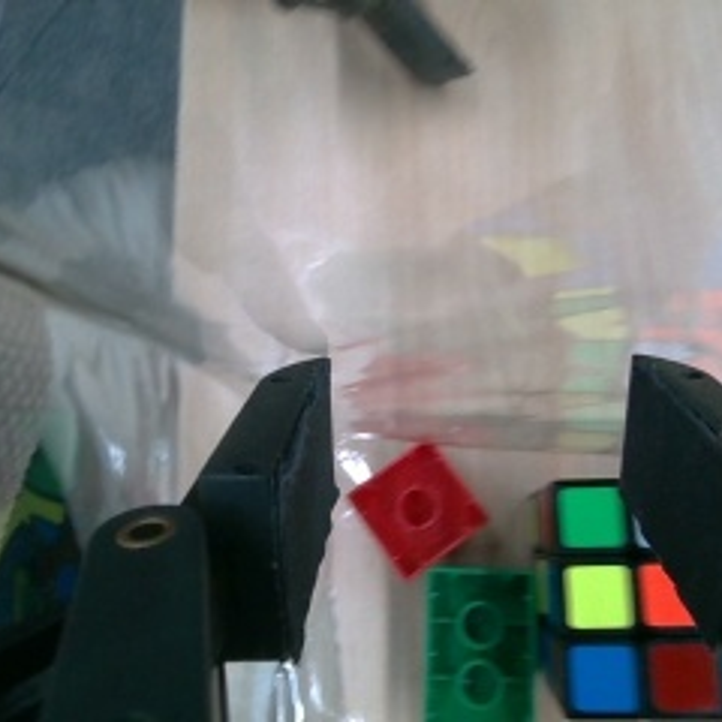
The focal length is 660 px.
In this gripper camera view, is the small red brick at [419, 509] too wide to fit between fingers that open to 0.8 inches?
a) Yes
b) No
a
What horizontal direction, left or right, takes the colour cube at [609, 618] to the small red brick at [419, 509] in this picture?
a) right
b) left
b
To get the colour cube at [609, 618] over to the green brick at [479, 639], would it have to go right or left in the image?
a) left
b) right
a
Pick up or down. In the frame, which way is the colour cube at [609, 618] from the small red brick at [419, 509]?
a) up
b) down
b
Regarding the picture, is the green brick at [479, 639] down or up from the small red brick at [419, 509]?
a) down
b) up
a
